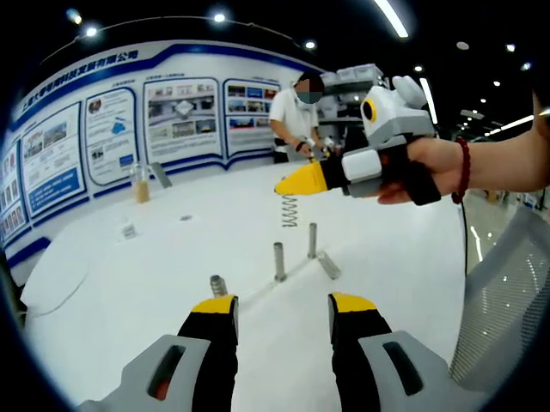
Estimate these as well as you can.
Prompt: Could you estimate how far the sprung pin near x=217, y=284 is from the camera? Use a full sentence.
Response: Relative to the camera, the sprung pin near x=217, y=284 sits at a depth of 16.4 cm.

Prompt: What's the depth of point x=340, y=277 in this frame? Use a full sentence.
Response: The distance from the camera to point x=340, y=277 comes out to 23.3 cm.

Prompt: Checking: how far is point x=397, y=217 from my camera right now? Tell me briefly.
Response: The camera sees point x=397, y=217 at a depth of 39.7 cm.

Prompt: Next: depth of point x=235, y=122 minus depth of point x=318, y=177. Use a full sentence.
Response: The additional distance from the camera to point x=235, y=122, beyond point x=318, y=177, is 200.9 cm.

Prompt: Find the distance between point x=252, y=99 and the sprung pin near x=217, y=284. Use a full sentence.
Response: The distance separating point x=252, y=99 and the sprung pin near x=217, y=284 is roughly 263.0 cm.

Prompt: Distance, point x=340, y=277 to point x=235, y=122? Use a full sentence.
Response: Point x=235, y=122 lies at a distance from point x=340, y=277 of about 239.7 cm.

